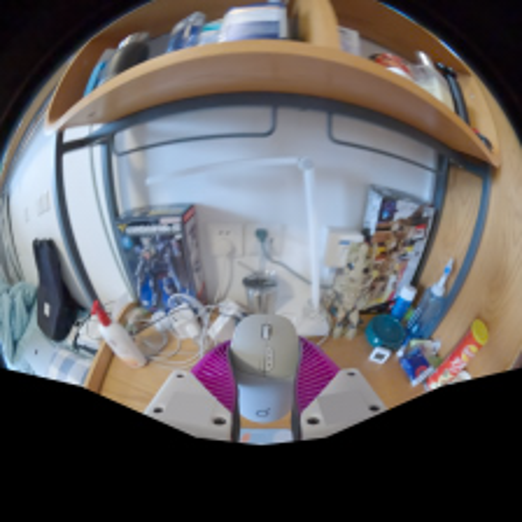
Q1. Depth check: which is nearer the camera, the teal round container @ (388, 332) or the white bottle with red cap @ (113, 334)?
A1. white bottle with red cap

